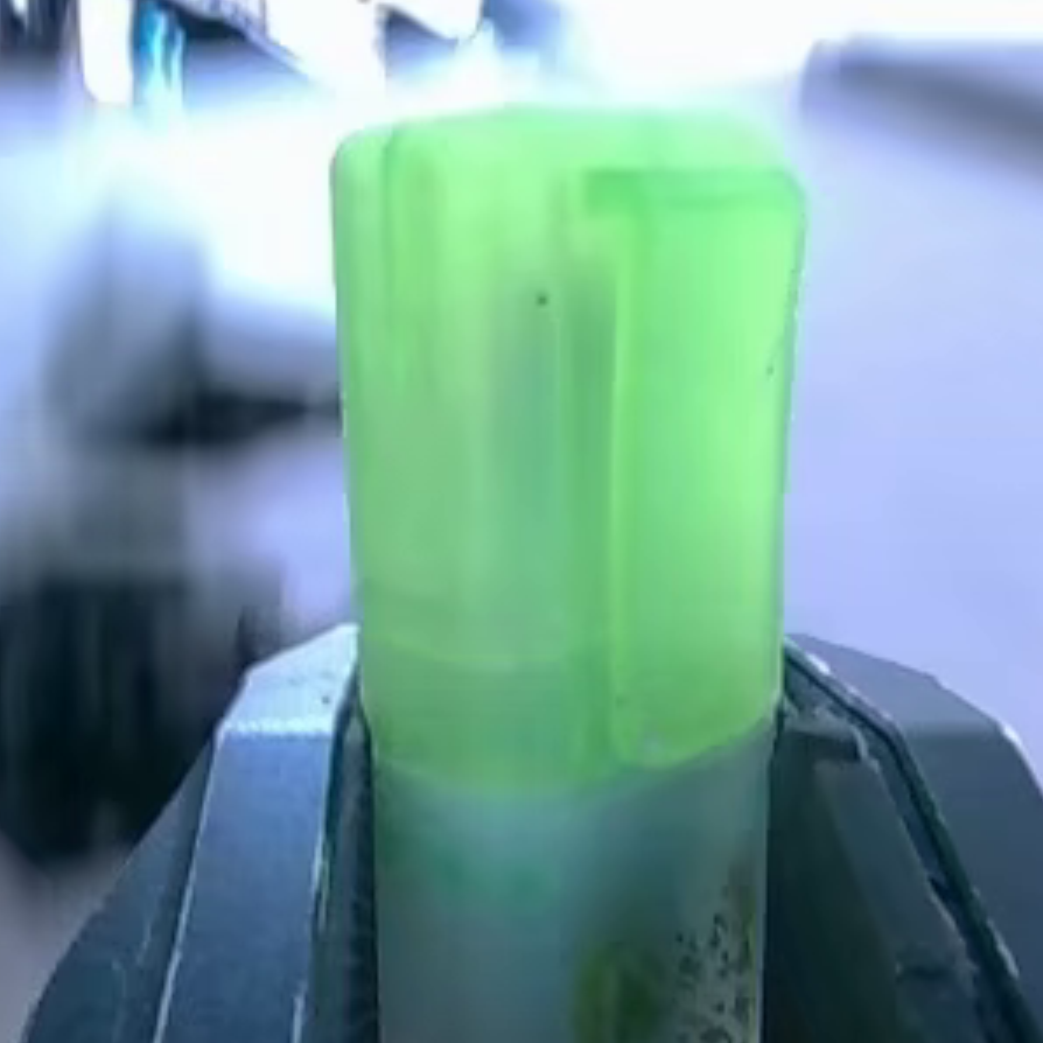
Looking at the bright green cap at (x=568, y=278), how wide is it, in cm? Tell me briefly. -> To fit around the bright green cap at (x=568, y=278), the fingers should spread 2.4 cm.
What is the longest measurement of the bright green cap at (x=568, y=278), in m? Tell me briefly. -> The object referred to as the bright green cap at (x=568, y=278) is roughly 0.035 m long.
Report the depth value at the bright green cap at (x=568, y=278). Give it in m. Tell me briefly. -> Measured from the camera, the bright green cap at (x=568, y=278) is 0.068 m away.
